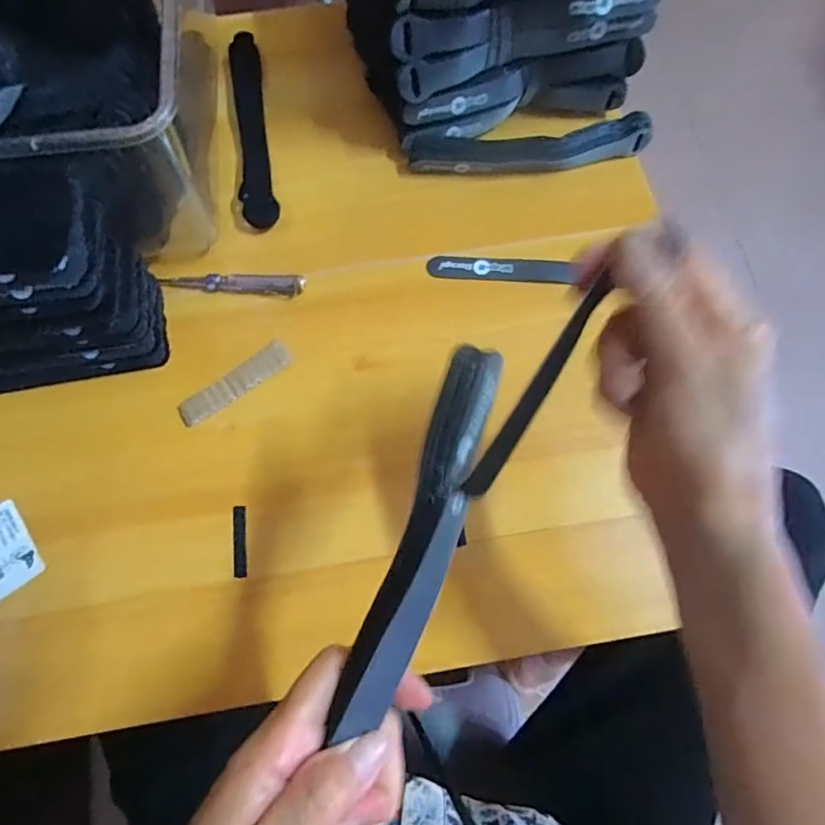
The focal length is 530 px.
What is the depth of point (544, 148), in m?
0.43
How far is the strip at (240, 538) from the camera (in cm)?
36.3
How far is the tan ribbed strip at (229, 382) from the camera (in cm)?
39.3
